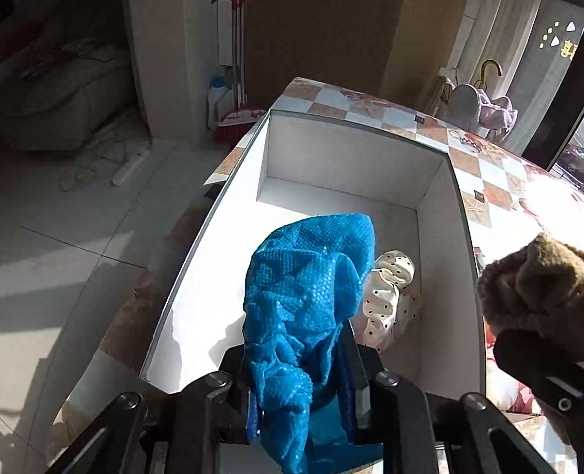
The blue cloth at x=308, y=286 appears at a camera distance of 9.1 cm.
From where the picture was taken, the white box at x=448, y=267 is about 24.1 cm away.
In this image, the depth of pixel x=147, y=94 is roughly 112.6 cm.
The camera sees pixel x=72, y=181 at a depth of 109.8 cm.
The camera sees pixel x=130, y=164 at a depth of 117.0 cm.
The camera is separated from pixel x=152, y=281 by 27.2 cm.
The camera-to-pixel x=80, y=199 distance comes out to 104.1 cm.
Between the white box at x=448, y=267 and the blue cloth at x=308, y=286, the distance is 20.2 cm.
